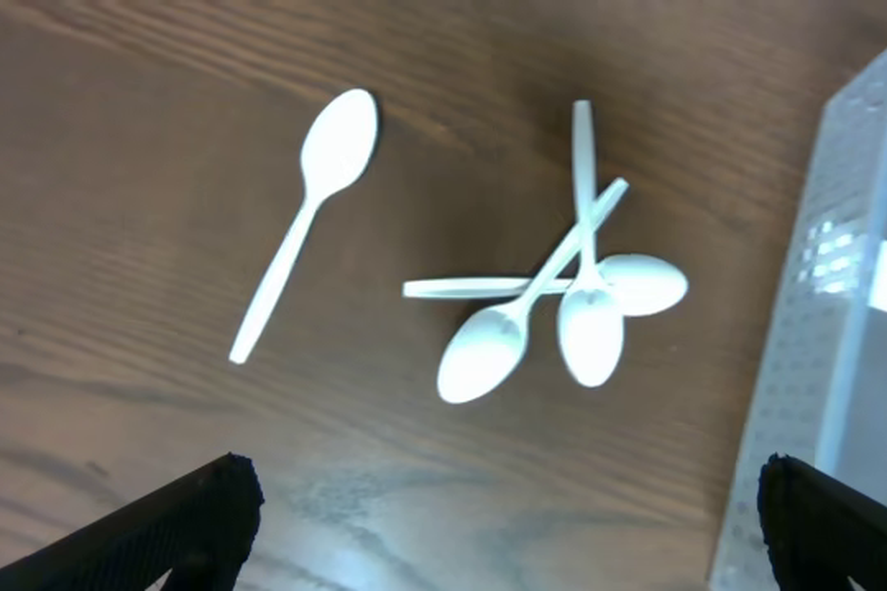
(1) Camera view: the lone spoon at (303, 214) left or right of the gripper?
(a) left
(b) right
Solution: a
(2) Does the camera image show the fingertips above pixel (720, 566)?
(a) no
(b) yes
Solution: b
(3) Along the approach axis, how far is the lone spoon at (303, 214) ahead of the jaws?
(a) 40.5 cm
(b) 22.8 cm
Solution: b
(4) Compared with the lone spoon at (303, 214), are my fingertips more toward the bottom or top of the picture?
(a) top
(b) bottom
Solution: b
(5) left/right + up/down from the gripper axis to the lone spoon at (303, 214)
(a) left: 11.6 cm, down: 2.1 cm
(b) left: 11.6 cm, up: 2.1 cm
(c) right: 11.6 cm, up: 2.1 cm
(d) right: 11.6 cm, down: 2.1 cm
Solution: a
